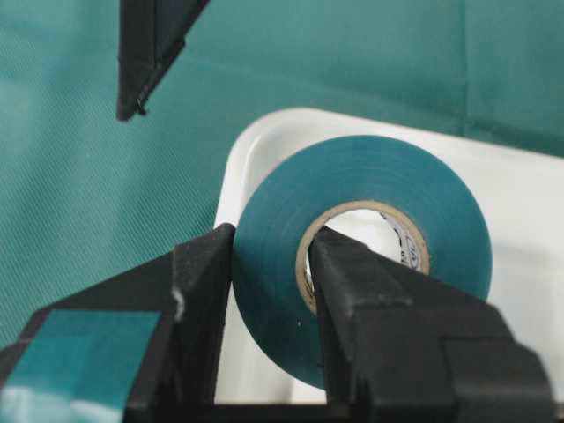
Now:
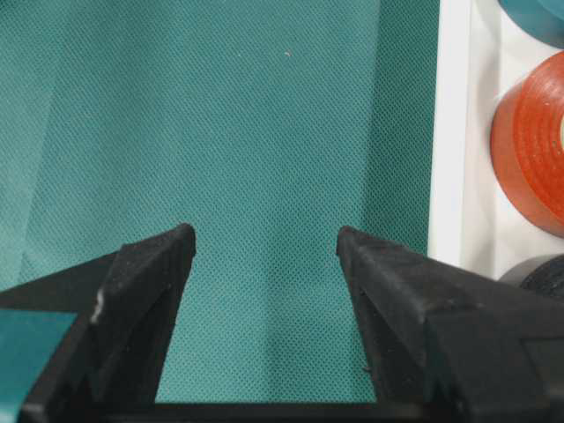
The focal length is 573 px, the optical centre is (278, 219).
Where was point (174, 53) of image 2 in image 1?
out of view
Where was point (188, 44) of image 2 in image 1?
out of view
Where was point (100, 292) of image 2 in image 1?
on the gripper
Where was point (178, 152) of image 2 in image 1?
out of view
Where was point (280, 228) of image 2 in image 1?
out of view
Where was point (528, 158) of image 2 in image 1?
out of view
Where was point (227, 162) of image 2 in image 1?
out of view
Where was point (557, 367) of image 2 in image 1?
on the gripper
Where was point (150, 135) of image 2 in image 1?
out of view
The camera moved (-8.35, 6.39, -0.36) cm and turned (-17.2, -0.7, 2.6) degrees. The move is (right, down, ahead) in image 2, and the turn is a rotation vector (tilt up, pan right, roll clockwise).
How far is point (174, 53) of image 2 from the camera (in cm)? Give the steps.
In image 1: out of view, so can't triangulate
Estimated depth ≈ 22.4 cm
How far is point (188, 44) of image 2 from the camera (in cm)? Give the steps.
In image 1: out of view, so can't triangulate
Estimated depth ≈ 22.5 cm
